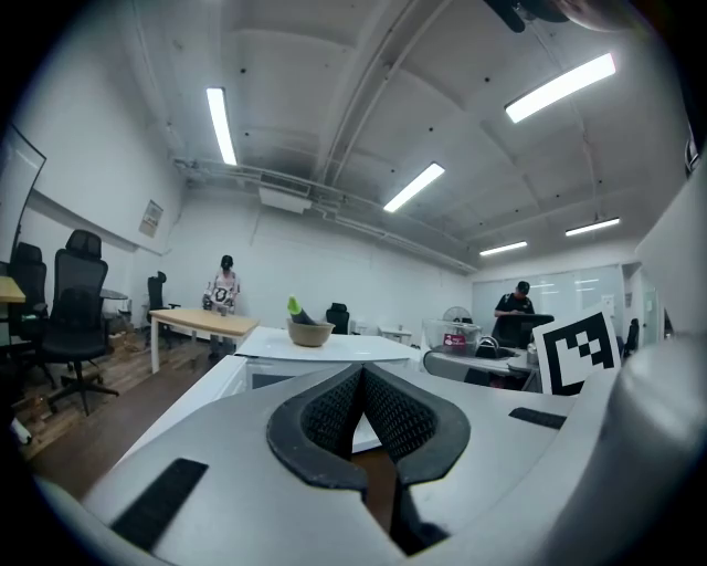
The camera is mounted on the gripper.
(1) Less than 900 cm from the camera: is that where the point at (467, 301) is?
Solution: Yes.
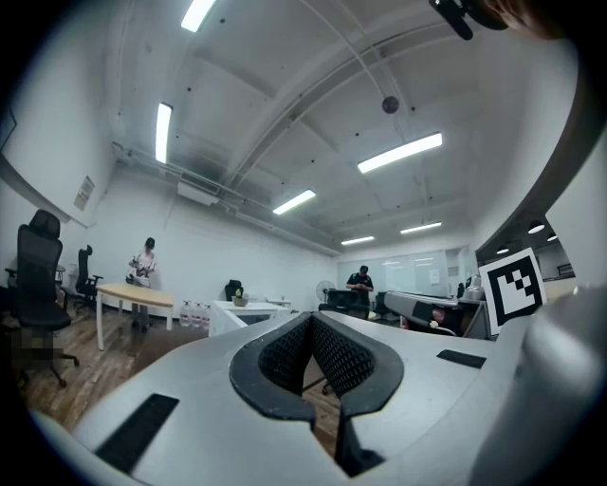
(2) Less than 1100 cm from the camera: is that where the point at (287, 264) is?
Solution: Yes.
